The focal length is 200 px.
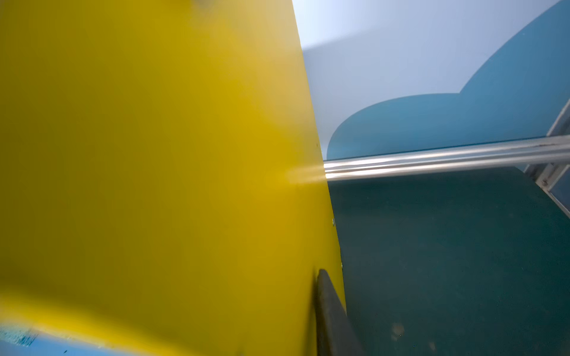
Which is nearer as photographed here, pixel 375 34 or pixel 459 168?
pixel 375 34

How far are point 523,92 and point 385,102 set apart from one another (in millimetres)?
208

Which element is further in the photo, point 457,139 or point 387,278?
point 457,139

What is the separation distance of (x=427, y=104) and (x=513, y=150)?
7.53 inches

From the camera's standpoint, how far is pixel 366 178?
482 millimetres

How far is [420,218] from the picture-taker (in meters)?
0.39

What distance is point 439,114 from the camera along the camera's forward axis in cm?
36.9

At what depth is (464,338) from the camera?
0.27m

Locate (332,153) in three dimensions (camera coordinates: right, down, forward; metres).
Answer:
(0.107, -0.022, 0.468)

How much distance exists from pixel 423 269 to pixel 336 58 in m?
0.36

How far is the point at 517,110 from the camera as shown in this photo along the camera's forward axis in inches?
13.56

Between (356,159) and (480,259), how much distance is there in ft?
0.81

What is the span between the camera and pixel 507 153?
380 millimetres

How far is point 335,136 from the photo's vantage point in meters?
0.44

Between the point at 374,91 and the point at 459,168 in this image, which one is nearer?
the point at 374,91

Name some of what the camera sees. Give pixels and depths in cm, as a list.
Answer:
- metal rail (447, 157): 39.9 cm

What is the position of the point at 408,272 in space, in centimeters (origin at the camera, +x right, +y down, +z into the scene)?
(20.4, 17.2, 33.7)

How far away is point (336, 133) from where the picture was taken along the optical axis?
16.98 inches
